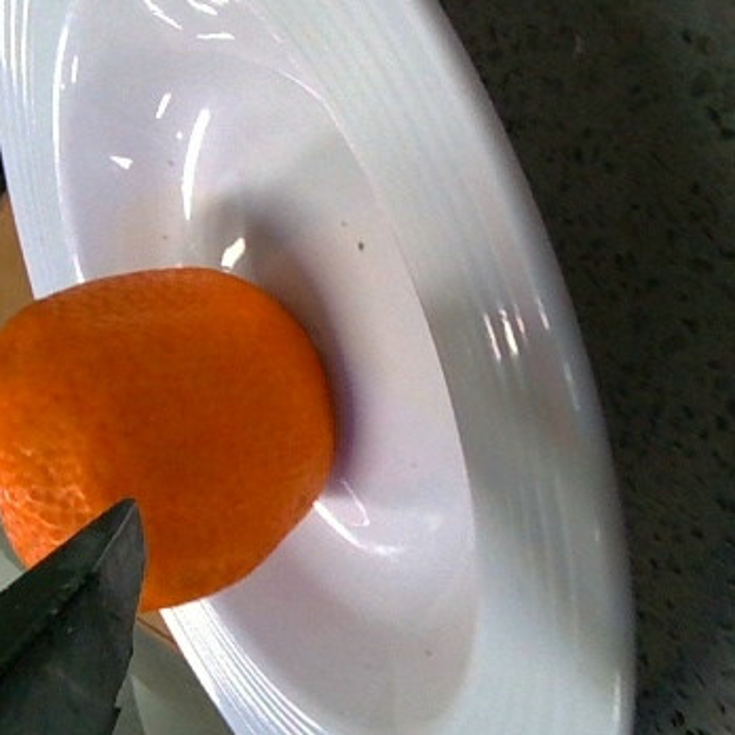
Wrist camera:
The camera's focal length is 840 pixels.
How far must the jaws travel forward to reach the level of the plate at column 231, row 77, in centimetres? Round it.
9 centimetres ahead.

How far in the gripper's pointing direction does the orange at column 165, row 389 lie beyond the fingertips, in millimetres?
52 millimetres.

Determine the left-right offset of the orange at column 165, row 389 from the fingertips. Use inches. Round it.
Roughly 2 inches left.

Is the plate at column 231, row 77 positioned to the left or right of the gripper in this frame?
Looks like left.

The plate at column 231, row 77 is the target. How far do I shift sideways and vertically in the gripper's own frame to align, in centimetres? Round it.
You'd move 4 centimetres left and 3 centimetres up.

